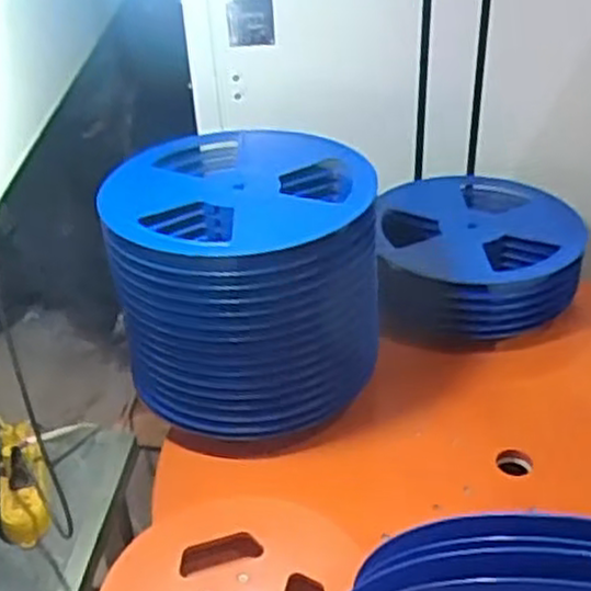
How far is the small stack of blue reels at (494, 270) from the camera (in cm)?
121.8
